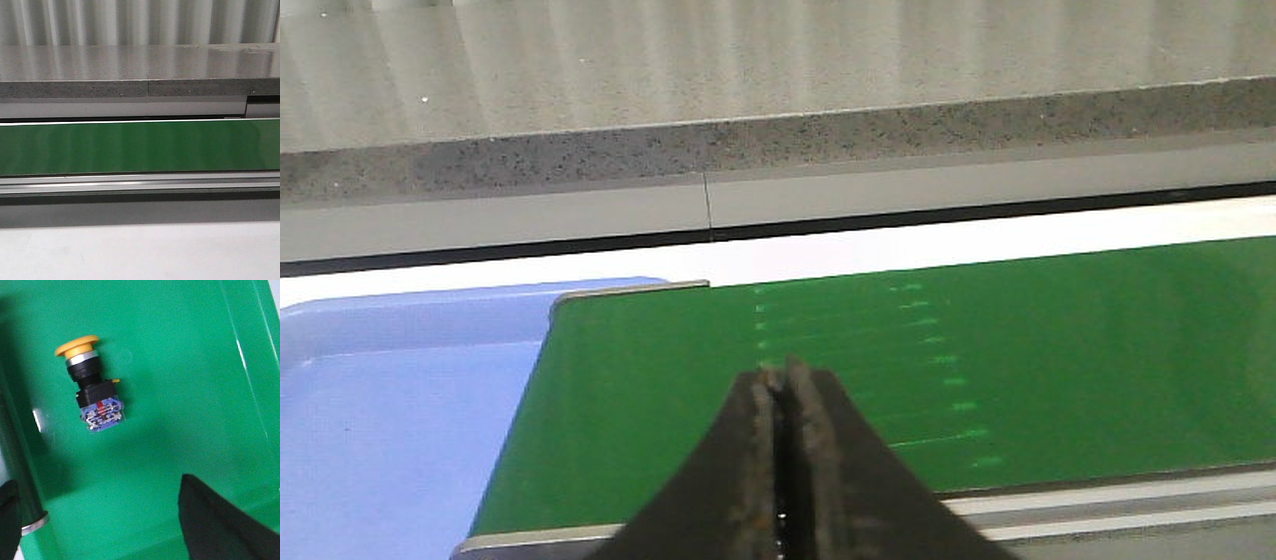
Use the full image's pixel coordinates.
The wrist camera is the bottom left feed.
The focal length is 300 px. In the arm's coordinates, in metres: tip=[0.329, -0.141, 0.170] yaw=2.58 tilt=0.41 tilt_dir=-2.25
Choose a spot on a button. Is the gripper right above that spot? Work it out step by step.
Button: pixel (89, 383)
Going straight down, the gripper lands at: (96, 463)
Gap right in the picture ≈ -0.005 m
Gap up in the picture ≈ 0.066 m
Picture right, in the arm's axes = (cos(yaw), sin(yaw)) = (cos(2.58), sin(2.58)) = (-0.846, 0.533)
Picture up, in the arm's axes = (-sin(yaw), cos(yaw)) = (-0.533, -0.846)
Move = gap right * picture right + gap up * picture up = -0.005 * (-0.846, 0.533) + 0.066 * (-0.533, -0.846) = (-0.031, -0.059) m
Target = tip + move = (0.329, -0.141) + (-0.031, -0.059) = (0.298, -0.200) m
Distance to move = sqrt((-0.031)^2 + (-0.059)^2) = 0.067 m
Lined up (within 0.02 m)? 0.067 >= 0.02, so no
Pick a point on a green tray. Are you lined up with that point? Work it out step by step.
Green tray: pixel (197, 371)
Going straight down, the gripper lands at: (96, 463)
Gap right in the picture ≈ 0.095 m
Gap up in the picture ≈ 0.081 m
Picture right, in the arm's axes = (cos(yaw), sin(yaw)) = (cos(2.58), sin(2.58)) = (-0.846, 0.533)
Picture up, in the arm's axes = (-sin(yaw), cos(yaw)) = (-0.533, -0.846)
Move = gap right * picture right + gap up * picture up = 0.095 * (-0.846, 0.533) + 0.081 * (-0.533, -0.846) = (-0.124, -0.018) m
Target = tip + move = (0.329, -0.141) + (-0.124, -0.018) = (0.205, -0.159) m
Distance to move = sqrt((-0.124)^2 + (-0.018)^2) = 0.125 m
Lined up (within 0.02 m)? 0.125 >= 0.02, so no
